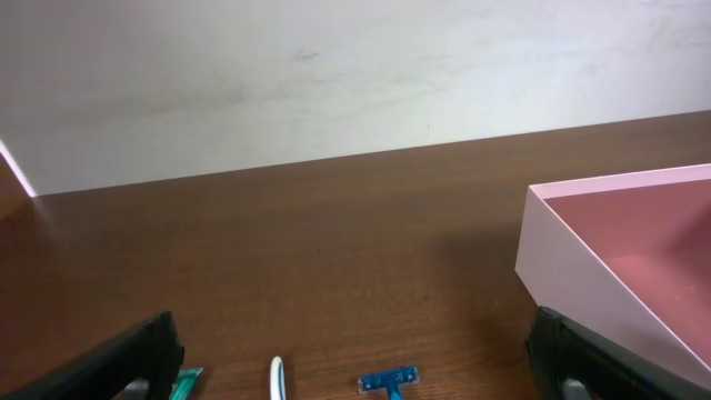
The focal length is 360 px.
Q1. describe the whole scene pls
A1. Dark gripper fingers come in from the bottom left and bottom right over a brown wood-grain surface. An open pink box is cut off by the right edge, and a green item, a slim white item and a blue T-shaped item poke in at the bottom. A plain whitish wall fills the top of the view.

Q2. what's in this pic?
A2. A wrist or gripper camera view of a brown wooden surface with a pink open box on the right, a few partly visible small items along the bottom including a blue T-shaped one, and a whitish wall behind.

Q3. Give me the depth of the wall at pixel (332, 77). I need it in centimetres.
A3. 56.3 centimetres

